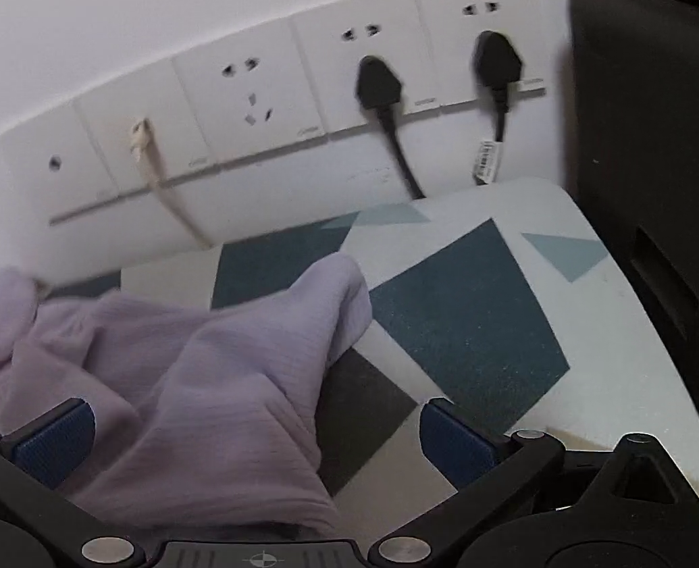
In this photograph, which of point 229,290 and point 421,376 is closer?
point 421,376

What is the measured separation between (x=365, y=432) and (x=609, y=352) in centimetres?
12.6

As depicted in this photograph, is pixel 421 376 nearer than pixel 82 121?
Yes

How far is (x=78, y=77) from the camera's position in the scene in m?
0.29

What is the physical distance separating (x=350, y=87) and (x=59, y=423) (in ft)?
0.91

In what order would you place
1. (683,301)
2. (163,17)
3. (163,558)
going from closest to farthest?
(163,558), (683,301), (163,17)

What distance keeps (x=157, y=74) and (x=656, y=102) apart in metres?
0.29

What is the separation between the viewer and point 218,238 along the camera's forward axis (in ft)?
1.23

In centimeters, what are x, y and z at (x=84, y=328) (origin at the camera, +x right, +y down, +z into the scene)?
(-17.5, 3.1, 30.5)

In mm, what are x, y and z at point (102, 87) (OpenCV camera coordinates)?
(-161, -133, 293)

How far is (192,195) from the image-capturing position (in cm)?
35.0

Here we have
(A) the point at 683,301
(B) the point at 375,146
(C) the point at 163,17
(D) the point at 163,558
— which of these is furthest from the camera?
(B) the point at 375,146

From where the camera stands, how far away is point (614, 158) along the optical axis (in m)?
0.26

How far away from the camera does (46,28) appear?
0.26 m

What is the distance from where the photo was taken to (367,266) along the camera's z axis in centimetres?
31.7

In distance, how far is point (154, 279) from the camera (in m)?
0.36

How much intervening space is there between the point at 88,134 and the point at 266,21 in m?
0.15

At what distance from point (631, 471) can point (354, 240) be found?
0.893 feet

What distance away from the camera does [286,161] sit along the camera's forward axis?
34.1 cm

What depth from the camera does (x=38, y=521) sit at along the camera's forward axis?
54 mm

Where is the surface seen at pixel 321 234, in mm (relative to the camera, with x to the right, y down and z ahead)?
(-20, -34, 353)

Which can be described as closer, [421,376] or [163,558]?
[163,558]

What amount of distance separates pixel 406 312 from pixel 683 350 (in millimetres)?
154
